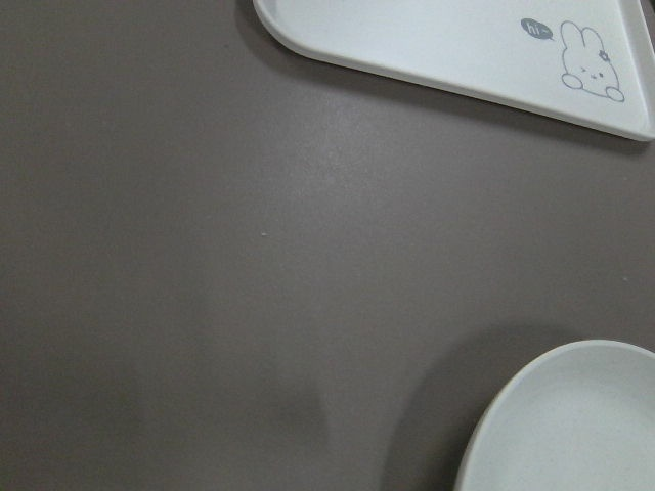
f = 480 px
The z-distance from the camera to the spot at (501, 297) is 253 mm.
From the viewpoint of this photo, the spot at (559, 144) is 306 mm away.
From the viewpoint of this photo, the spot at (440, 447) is 214 mm away.
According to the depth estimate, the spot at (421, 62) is 283 mm from the camera.
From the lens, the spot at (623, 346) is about 237 mm away.
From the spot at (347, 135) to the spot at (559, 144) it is 150 mm.
